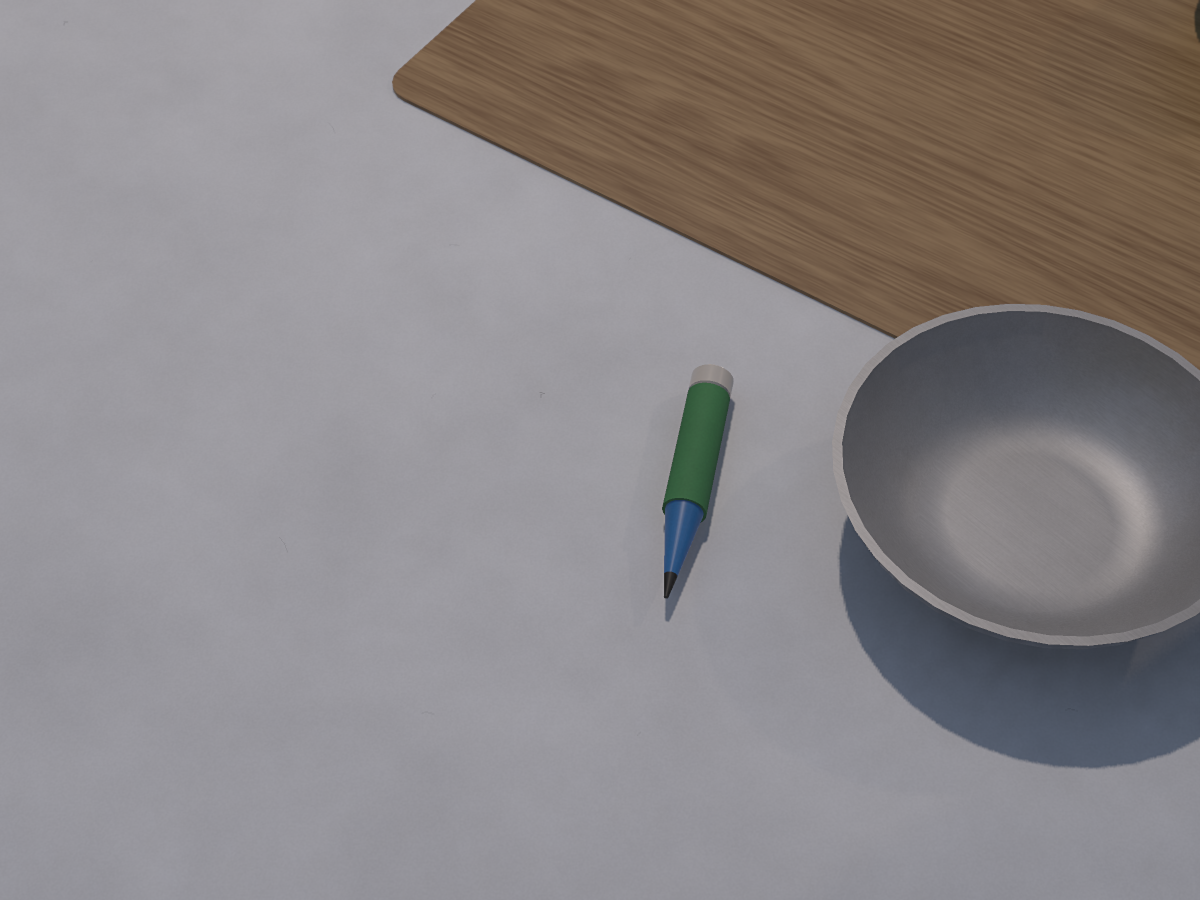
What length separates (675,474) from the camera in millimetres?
600

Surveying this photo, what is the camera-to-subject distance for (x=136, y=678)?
0.570m

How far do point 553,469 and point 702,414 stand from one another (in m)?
0.051

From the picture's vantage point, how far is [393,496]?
0.610m

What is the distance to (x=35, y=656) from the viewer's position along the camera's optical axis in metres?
0.574

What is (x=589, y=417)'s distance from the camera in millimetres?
630

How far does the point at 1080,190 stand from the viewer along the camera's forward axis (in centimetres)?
69.1

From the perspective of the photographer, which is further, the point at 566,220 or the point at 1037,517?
the point at 566,220

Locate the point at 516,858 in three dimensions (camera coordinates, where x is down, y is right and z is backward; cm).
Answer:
(11.3, -2.3, -53.5)

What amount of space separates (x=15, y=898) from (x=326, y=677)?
0.345 feet

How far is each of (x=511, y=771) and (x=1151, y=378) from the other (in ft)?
0.772

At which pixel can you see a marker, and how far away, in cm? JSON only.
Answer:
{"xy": [694, 464], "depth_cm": 60.0}

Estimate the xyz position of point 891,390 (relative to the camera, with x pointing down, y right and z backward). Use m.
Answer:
(-0.019, 0.091, -0.606)

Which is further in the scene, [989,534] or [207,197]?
[207,197]

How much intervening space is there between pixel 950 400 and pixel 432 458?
0.546ft

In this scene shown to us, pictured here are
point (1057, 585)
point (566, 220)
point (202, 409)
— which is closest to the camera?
point (1057, 585)

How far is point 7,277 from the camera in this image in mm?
668

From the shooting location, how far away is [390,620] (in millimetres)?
582
